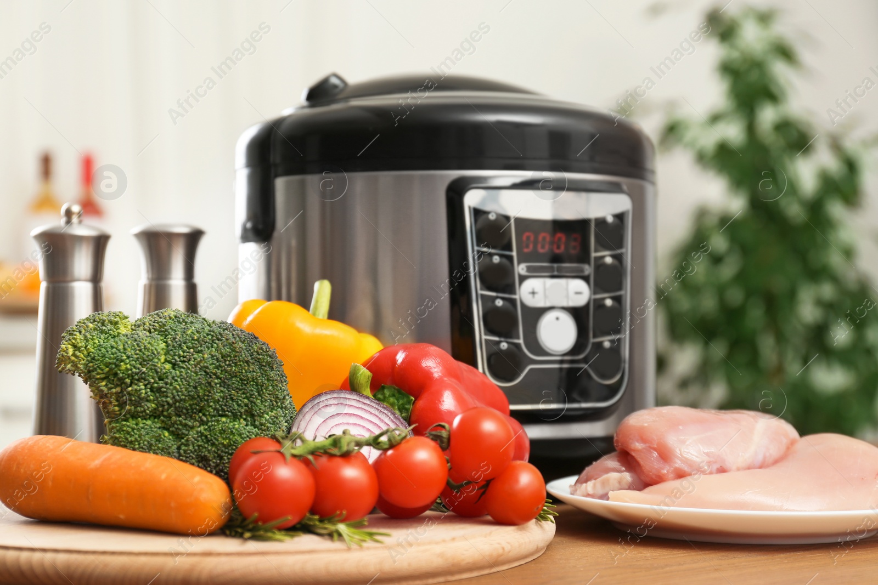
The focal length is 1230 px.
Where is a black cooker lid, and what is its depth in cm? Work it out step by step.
Location: (443, 131)
Endpoints: (246, 131), (649, 142)
Apparent size = sqrt((649 - 246)^2 + (142 - 131)^2) = 403 px
Actual size ≈ 25.7 cm
Depth = focal length * actual size / apparent size = 1230 * 25.7 / 403 = 78.4 cm
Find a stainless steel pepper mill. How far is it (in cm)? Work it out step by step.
Location: (62, 312)
Endpoints: (62, 435), (69, 203)
Apparent size = sqrt((69 - 62)^2 + (435 - 203)^2) = 232 px
Actual size ≈ 14.2 cm
Depth = focal length * actual size / apparent size = 1230 * 14.2 / 232 = 75.3 cm
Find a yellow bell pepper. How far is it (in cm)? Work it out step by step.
Location: (307, 342)
Endpoints: (239, 305), (360, 363)
Apparent size = sqrt((360 - 239)^2 + (363 - 305)^2) = 134 px
Actual size ≈ 8.3 cm
Depth = focal length * actual size / apparent size = 1230 * 8.3 / 134 = 76.2 cm
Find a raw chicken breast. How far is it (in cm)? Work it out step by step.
Location: (684, 448)
Endpoints: (572, 485), (794, 429)
Apparent size = sqrt((794 - 572)^2 + (485 - 429)^2) = 229 px
Actual size ≈ 12.9 cm
Depth = focal length * actual size / apparent size = 1230 * 12.9 / 229 = 69.3 cm
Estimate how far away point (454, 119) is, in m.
0.765
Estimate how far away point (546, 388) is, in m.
0.773
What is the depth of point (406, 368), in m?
0.704
